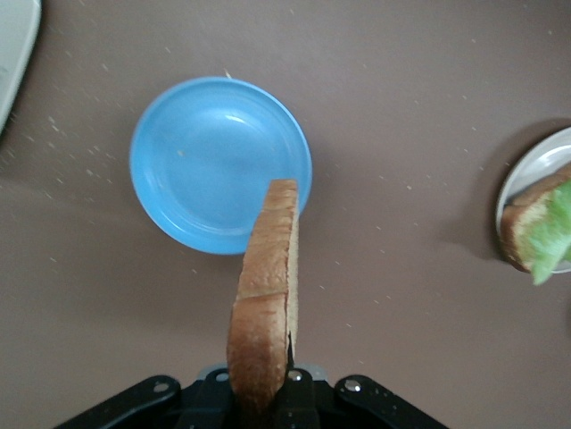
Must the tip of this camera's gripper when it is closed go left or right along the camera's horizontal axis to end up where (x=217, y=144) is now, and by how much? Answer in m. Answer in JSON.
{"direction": "left", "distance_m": 0.070}

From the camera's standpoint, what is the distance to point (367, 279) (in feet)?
1.57

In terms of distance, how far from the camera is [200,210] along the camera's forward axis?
0.42 meters

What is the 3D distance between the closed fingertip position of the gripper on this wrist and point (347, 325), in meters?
0.37

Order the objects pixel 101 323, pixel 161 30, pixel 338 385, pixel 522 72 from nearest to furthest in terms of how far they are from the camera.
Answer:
pixel 338 385, pixel 161 30, pixel 522 72, pixel 101 323

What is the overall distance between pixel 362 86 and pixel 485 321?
39.8 centimetres

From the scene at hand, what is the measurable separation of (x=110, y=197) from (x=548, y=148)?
1.756 feet

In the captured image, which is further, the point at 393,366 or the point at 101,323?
the point at 393,366

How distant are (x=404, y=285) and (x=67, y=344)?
1.575 feet

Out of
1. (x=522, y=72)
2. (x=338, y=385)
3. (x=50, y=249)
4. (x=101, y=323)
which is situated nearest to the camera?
(x=338, y=385)

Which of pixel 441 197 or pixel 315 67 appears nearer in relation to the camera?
pixel 315 67

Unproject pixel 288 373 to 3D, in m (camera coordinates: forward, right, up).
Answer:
(0.118, 0.000, -0.053)

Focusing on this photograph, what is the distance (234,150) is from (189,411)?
1.090ft

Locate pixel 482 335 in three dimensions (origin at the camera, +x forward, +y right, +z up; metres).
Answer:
(0.532, 0.300, -0.181)

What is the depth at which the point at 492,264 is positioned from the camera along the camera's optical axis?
489mm

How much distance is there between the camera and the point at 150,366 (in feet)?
1.65

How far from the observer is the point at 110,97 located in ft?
1.22

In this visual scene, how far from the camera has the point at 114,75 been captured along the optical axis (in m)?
0.36

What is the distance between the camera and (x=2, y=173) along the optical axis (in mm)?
390

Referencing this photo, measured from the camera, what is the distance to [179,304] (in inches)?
18.49

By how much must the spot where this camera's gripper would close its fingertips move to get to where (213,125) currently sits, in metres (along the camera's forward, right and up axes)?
(0.220, -0.073, 0.165)

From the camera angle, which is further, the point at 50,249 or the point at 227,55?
the point at 50,249

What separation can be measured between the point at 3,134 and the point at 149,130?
163 mm

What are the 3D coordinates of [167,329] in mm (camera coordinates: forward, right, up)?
(483, -170, -155)

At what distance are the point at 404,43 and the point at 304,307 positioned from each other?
35.3cm

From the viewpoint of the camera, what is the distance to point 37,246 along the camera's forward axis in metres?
0.42

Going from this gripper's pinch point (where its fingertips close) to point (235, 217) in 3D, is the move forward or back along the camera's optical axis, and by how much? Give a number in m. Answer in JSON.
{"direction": "forward", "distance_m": 0.259}
